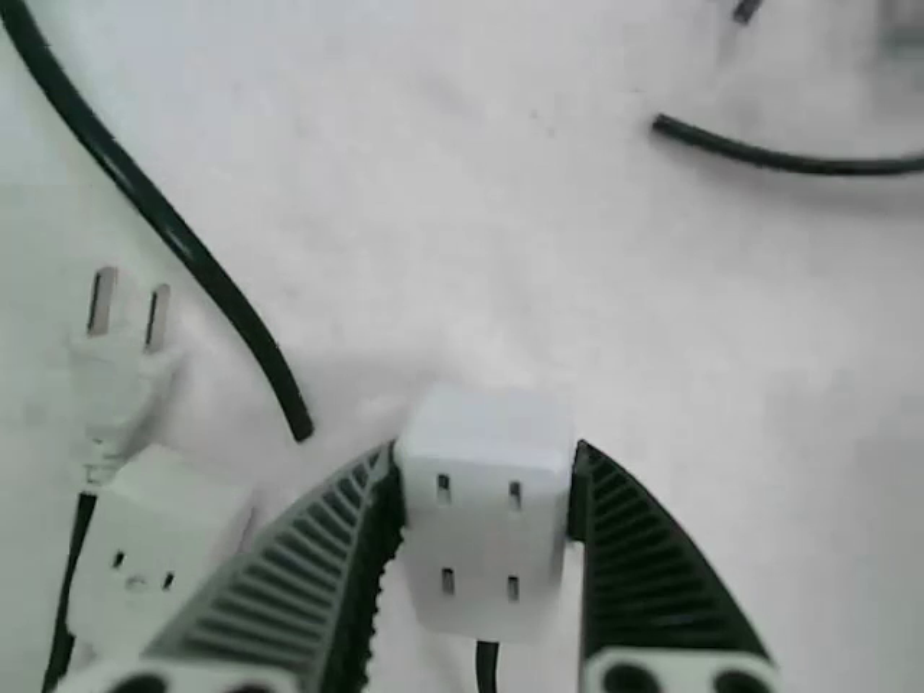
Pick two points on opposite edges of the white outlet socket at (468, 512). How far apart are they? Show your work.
Physical span ≈ 2.9 cm
Opposite edges: (404, 507), (567, 520)
Span in pixels = sqrt((567 - 404)^2 + (520 - 507)^2) = 164 px
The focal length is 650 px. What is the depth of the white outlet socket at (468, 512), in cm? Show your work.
Depth = focal length * physical span / span in pixels = 650 * 2.9 / 164 = 11.5 cm
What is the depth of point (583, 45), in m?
0.133
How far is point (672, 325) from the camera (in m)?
0.148
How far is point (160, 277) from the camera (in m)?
0.153
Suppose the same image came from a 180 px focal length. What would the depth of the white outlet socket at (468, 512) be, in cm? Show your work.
Depth = focal length * physical span / span in pixels = 180 * 2.9 / 164 = 3.2 cm
